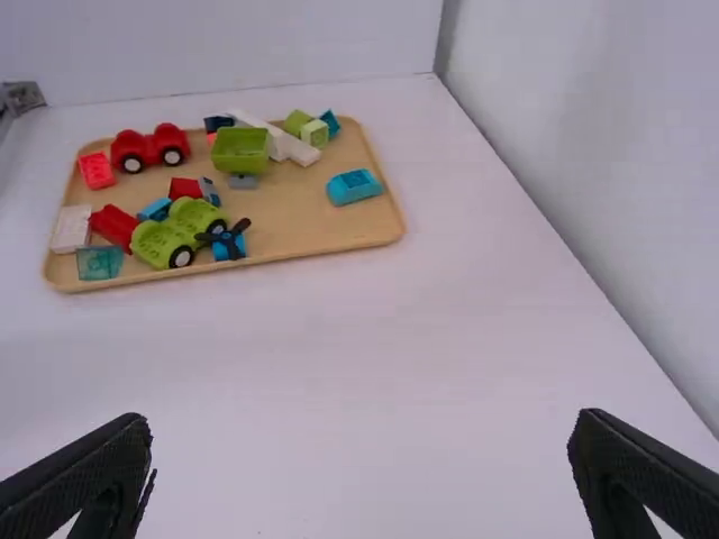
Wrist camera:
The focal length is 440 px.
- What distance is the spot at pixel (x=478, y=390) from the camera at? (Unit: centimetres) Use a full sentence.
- The distance from the camera to the spot at pixel (x=478, y=390) is 38.4 cm.
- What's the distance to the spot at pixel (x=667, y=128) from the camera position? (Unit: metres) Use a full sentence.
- The depth of the spot at pixel (x=667, y=128) is 0.393 m.
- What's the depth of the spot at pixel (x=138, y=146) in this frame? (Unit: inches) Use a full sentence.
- The estimated depth of the spot at pixel (x=138, y=146) from the camera is 21.6 in.
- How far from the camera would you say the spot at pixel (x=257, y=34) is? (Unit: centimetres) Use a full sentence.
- The range from the camera to the spot at pixel (x=257, y=34) is 66.6 cm.
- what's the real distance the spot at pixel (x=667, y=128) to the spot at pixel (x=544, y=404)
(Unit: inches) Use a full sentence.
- The distance separating the spot at pixel (x=667, y=128) and the spot at pixel (x=544, y=404) is roughly 10.7 in.
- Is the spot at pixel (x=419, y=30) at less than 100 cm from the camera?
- Yes.
